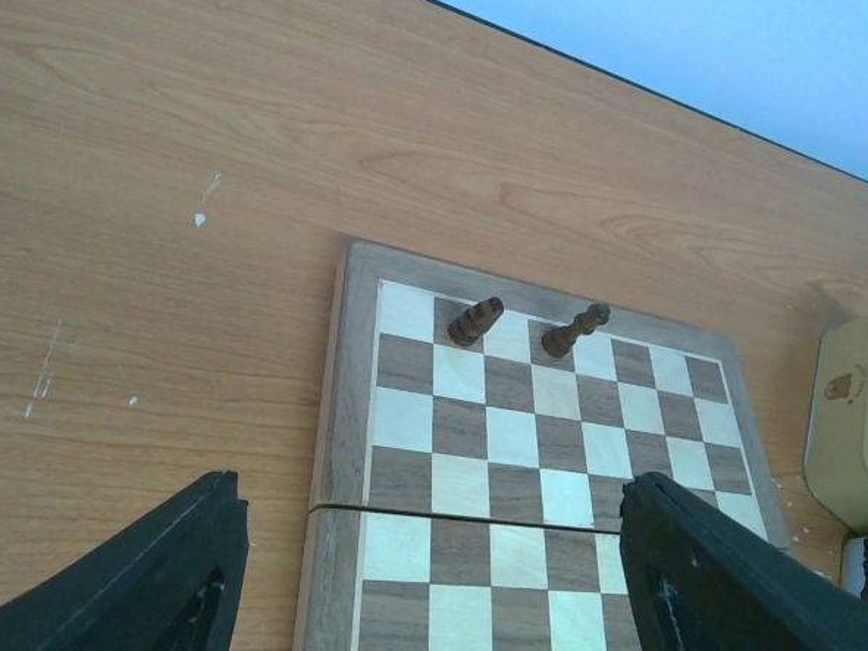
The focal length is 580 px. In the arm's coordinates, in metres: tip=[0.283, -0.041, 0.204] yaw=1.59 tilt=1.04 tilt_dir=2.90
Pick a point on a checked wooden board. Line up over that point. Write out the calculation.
Checked wooden board: pixel (472, 466)
Going straight down, the gripper lands at: (257, 595)
Offset right in the image: about 0.093 m
Offset up in the image: about 0.060 m
Image right, in the arm's axes = (cos(yaw), sin(yaw)) = (cos(1.59), sin(1.59)) = (-0.019, 1.000)
Image up, in the arm's axes = (-sin(yaw), cos(yaw)) = (-1.000, -0.019)
Move = offset right * image right + offset up * image up = 0.093 * (-0.019, 1.000) + 0.060 * (-1.000, -0.019) = (-0.062, 0.092) m
Goal = tip + move = (0.283, -0.041) + (-0.062, 0.092) = (0.221, 0.051) m
Distance to move = sqrt((-0.062)^2 + 0.092^2) = 0.111 m
Lined up before moving (within 0.02 m)? 0.111 >= 0.02, so no
